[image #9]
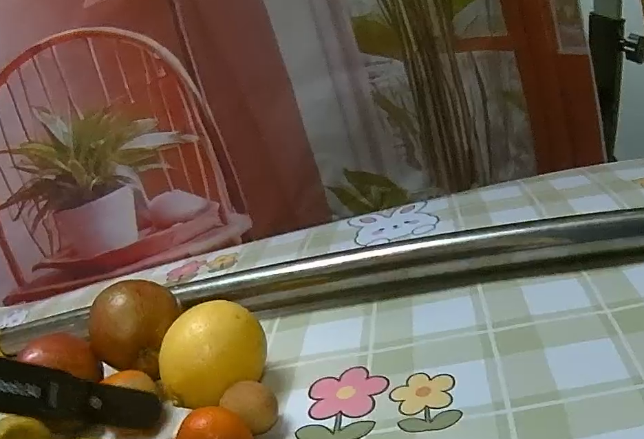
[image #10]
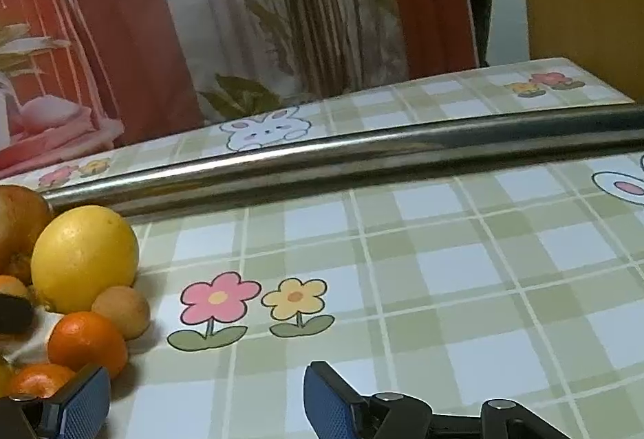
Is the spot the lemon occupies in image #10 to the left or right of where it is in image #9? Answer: left
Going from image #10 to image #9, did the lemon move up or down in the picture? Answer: down
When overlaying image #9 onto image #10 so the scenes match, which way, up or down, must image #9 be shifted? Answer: up
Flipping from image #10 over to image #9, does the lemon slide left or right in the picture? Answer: right
